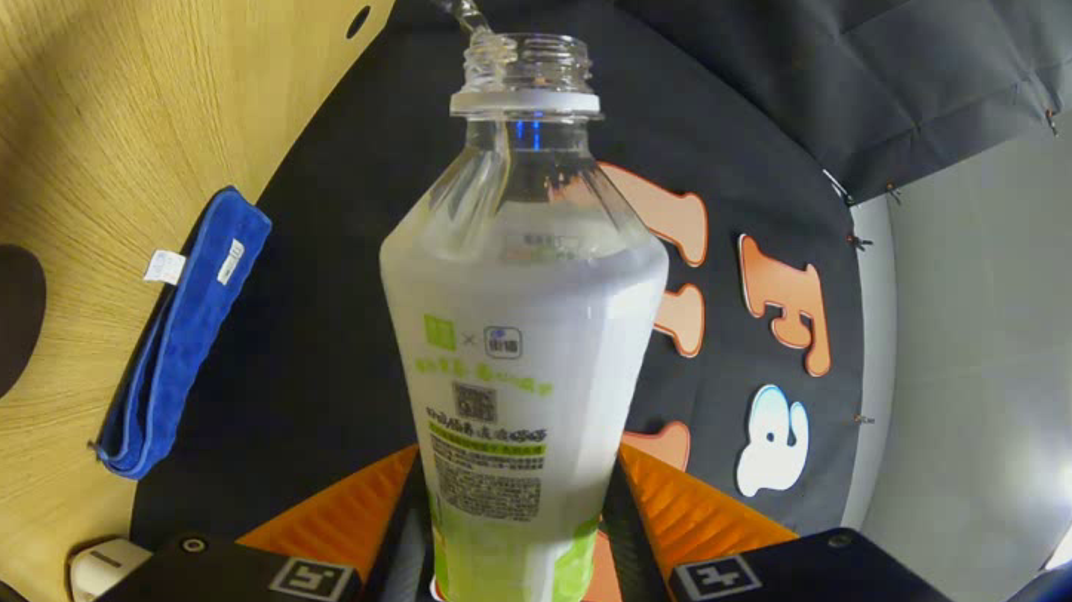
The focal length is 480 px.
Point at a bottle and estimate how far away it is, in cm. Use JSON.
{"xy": [524, 258], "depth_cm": 7.6}
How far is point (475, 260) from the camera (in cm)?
7.6
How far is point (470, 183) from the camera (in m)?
0.088
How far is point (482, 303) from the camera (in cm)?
7.4
